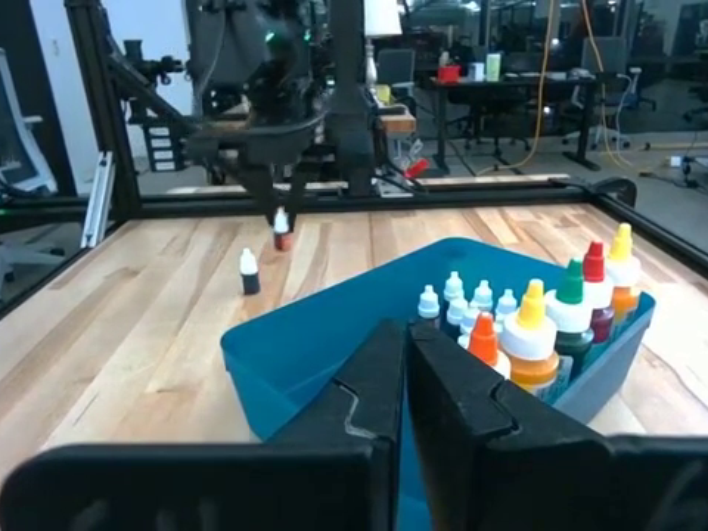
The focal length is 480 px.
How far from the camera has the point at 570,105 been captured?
356.8 cm

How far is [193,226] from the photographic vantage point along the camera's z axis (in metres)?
0.760

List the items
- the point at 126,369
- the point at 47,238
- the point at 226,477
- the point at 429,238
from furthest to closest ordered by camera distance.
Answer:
1. the point at 47,238
2. the point at 429,238
3. the point at 126,369
4. the point at 226,477

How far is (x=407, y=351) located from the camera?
0.297ft

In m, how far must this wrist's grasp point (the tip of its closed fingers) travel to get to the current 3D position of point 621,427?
0.279

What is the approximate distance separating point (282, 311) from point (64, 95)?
12.272ft

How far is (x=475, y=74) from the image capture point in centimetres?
317.0

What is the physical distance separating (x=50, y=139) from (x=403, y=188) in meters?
3.404

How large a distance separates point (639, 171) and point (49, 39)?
14.007 feet

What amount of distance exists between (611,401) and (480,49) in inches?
134.72

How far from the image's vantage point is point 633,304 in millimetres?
316

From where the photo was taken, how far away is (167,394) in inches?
14.06

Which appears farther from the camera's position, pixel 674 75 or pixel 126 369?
pixel 674 75

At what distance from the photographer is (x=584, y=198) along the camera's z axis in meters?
0.760

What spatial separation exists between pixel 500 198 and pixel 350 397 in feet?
2.471

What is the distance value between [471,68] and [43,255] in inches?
109.60

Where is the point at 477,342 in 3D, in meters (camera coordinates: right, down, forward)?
(0.058, 0.036, 0.223)

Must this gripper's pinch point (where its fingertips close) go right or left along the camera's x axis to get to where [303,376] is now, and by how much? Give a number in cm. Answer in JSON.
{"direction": "left", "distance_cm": 5.1}

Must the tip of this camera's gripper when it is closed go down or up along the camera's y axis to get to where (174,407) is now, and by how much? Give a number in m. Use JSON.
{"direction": "down", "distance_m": 0.082}

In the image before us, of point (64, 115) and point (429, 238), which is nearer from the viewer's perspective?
point (429, 238)

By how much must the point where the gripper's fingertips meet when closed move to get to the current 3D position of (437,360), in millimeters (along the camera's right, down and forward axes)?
(1, -2, -26)

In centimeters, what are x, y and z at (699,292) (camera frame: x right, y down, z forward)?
(35.8, 2.8, 48.1)

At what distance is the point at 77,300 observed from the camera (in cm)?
53.0

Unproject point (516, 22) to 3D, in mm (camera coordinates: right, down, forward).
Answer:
(1144, -1700, 3317)

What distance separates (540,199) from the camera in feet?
2.516

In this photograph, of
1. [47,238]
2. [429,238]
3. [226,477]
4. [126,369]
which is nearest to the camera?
[226,477]

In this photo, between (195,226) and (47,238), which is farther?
(47,238)
